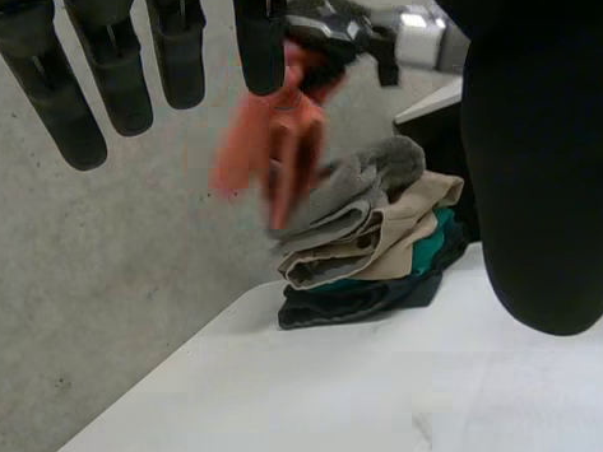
Q: Please tell me the depth of the point at (46, 200) as seen from the camera.
A: Looks like 28.3 inches.
Q: Would you say the point at (185, 145) or the point at (290, 302) is farther from the camera?
A: The farther one is the point at (185, 145).
Q: The point at (492, 334) from the point at (46, 200), distance?
A: About 24.6 inches apart.
Q: In this image, which is closer: the point at (492, 334) or the point at (170, 226)?
A: The point at (492, 334), by the look of it.
Q: Check: the point at (417, 404) nearer than 7 inches to camera? Yes or no?
A: no
Q: Compute the depth of the point at (441, 261) in camera coordinates.
A: That's 27.3 inches.
